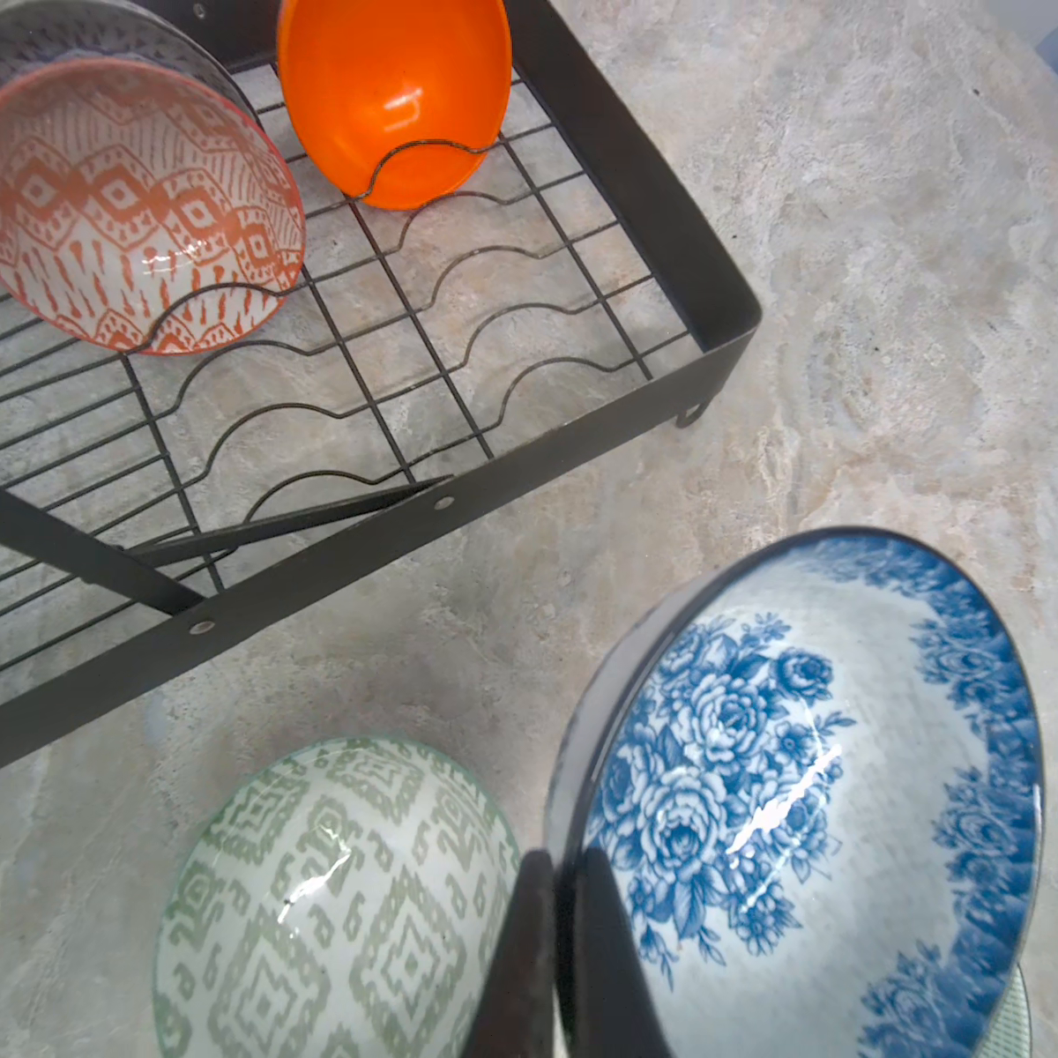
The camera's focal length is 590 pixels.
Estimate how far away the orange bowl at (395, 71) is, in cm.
28.8
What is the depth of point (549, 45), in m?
0.321
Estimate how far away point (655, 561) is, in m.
0.288
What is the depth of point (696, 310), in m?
0.298
